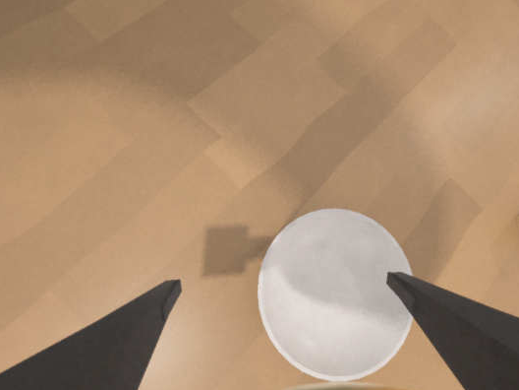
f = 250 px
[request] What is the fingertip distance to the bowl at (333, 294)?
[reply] 9.8 centimeters
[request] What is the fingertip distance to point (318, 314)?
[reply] 9.4 centimeters
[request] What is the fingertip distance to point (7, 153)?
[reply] 22.9 centimeters
